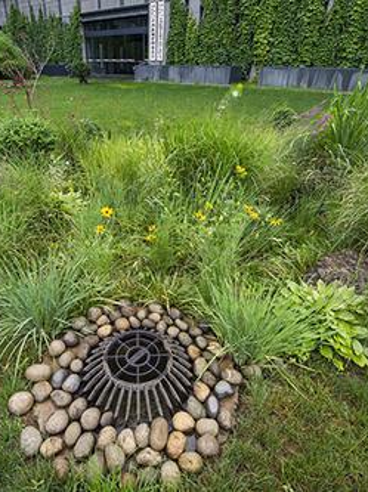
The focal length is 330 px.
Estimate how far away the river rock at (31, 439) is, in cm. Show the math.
Opposite edges: (31, 425), (31, 456)
True size: about 12.8 cm
Size in pixels = 456 - 425 = 31 px
Depth = focal length * true size / size in pixels = 330 * 12.8 / 31 = 136.3 cm
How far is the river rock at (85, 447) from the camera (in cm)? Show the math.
Opposite edges: (91, 432), (76, 459)
True size: about 12.4 cm
Size in pixels = sqrt((91 - 76)^2 + (459 - 432)^2) = 31 px
Depth = focal length * true size / size in pixels = 330 * 12.4 / 31 = 132.0 cm
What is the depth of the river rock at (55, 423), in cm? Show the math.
Opposite edges: (57, 409), (57, 434)
True size: about 10.5 cm
Size in pixels = 434 - 409 = 25 px
Depth = focal length * true size / size in pixels = 330 * 10.5 / 25 = 138.6 cm
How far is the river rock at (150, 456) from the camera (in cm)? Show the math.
Opposite edges: (135, 457), (162, 457)
True size: about 10.8 cm
Size in pixels = 162 - 135 = 27 px
Depth = focal length * true size / size in pixels = 330 * 10.8 / 27 = 132.0 cm
